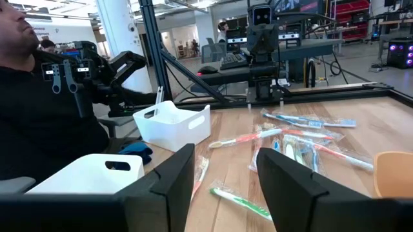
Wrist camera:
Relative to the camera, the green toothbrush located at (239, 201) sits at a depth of 31 cm.
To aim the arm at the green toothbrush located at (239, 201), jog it 4 cm right and 17 cm down.
